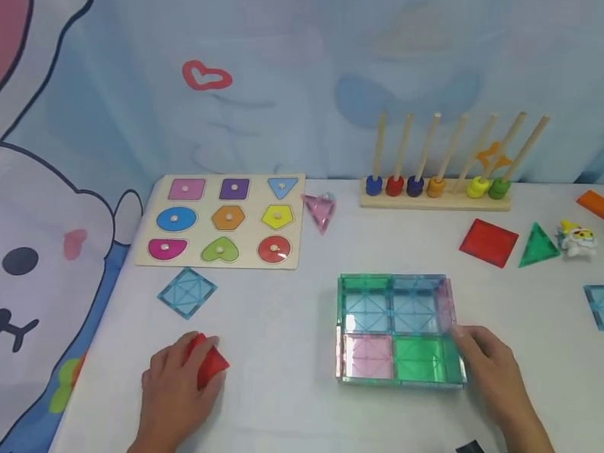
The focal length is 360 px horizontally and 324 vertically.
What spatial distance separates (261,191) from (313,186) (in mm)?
105

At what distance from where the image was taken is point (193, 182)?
2.479 ft

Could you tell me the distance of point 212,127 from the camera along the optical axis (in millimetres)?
636

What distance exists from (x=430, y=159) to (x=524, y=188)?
202 millimetres

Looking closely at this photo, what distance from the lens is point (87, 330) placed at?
1.943 ft

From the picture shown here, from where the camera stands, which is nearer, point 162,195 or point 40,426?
point 40,426

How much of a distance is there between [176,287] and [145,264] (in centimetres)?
8.0

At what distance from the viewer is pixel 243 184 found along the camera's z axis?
2.409 feet

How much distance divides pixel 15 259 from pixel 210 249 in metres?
0.280

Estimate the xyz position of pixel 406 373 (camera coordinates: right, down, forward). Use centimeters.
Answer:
(15.1, 23.6, 52.1)

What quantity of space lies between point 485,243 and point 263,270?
382 mm

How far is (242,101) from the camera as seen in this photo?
1.880 ft

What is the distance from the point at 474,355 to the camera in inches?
17.07

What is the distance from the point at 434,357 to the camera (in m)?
0.529

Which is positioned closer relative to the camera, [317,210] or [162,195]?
[317,210]

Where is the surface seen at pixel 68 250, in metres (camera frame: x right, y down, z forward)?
(-0.333, 0.038, 0.535)

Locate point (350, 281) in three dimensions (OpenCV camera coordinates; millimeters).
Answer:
(77, 96, 576)

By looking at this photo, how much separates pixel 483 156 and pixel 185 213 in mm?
546

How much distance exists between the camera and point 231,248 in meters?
0.666

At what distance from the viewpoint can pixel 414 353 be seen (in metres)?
0.535

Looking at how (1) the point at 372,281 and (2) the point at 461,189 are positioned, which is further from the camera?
(2) the point at 461,189
